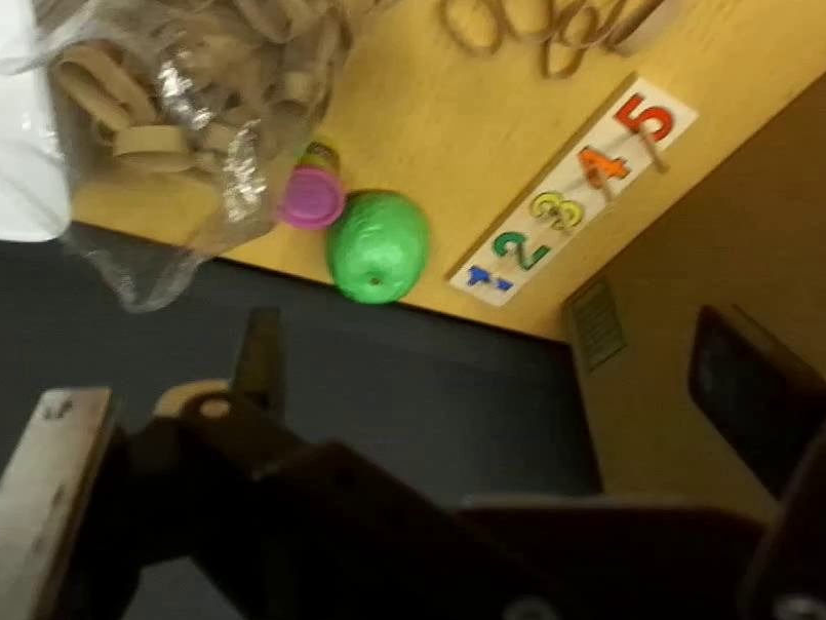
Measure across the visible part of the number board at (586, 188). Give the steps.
Real span ≈ 21.4 cm
Endpoints: (482, 301), (672, 96)
Span in pixels = sqrt((672 - 482)^2 + (301 - 96)^2) = 280 px
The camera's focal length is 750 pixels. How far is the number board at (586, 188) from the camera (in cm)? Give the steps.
Depth = focal length * real span / span in pixels = 750 * 21.4 / 280 = 57.3 cm
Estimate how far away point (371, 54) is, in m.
0.499
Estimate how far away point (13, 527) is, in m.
0.088
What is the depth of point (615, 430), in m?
0.504
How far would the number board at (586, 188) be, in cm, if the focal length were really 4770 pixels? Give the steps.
Depth = focal length * real span / span in pixels = 4770 * 21.4 / 280 = 364.6 cm
